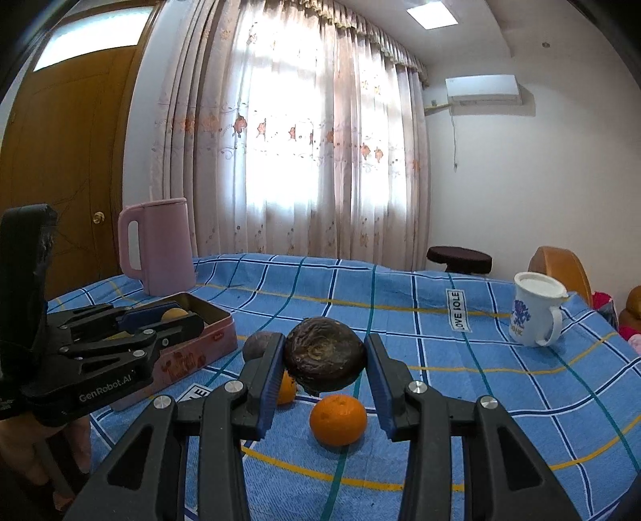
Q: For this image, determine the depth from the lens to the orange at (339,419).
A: 16.4 centimetres
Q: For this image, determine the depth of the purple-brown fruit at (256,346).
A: 24.4 centimetres
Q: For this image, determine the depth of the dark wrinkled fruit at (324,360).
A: 10.2 centimetres
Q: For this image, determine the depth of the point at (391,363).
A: 9.0 centimetres
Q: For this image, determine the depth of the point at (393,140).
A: 186.0 centimetres
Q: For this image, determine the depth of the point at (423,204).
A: 225.4 centimetres
